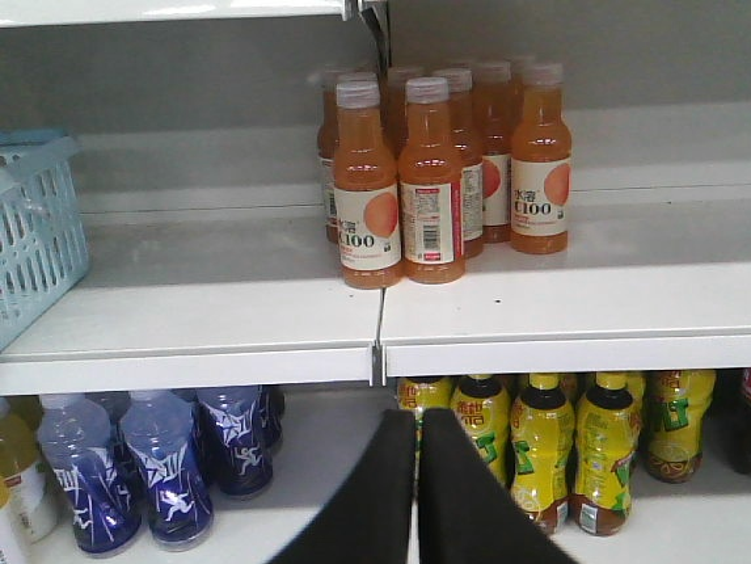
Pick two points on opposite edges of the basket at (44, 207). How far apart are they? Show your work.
Actual span ≈ 19.4 cm
Edge pixels: (44, 130), (44, 311)
Span in the image = 311 - 130 = 181 px
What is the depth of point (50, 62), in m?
0.795
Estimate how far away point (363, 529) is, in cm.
7.7
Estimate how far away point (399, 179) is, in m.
0.637
